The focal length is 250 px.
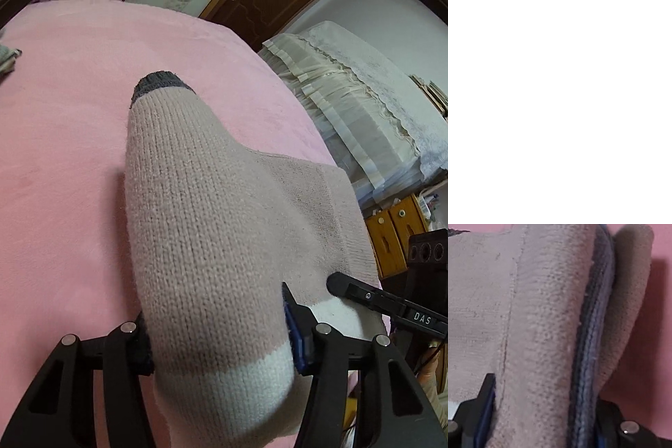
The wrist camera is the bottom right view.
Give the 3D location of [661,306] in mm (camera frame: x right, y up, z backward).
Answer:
(67, 19, -151)

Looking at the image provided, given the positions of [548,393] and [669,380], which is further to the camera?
[669,380]

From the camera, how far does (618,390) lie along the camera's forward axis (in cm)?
15.1

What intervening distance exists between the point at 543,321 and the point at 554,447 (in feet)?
0.13

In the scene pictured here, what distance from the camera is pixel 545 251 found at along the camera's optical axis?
0.09 meters

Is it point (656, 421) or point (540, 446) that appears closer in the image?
point (540, 446)

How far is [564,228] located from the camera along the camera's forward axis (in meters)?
0.09

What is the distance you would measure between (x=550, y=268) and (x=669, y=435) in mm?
114

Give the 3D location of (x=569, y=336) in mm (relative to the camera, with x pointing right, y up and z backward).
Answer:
(3, 0, -80)

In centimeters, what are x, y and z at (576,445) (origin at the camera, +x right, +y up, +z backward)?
(0.6, -3.7, -7.6)

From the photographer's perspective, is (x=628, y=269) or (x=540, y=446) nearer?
(x=540, y=446)

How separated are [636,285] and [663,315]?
0.04 meters

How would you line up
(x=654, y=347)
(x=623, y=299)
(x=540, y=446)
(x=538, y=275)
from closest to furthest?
(x=540, y=446) < (x=538, y=275) < (x=623, y=299) < (x=654, y=347)

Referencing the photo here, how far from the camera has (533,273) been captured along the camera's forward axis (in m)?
0.09

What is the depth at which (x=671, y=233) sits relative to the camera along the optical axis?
160mm

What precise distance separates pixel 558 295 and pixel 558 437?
4.6 centimetres

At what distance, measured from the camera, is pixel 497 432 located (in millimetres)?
75

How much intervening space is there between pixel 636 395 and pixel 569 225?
105mm

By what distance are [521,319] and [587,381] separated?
3.2cm

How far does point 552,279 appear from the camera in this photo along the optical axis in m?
0.08

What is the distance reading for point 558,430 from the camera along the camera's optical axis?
0.07 metres

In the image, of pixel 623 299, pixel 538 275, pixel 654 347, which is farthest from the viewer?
pixel 654 347

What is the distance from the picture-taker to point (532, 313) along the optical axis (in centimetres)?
8.2
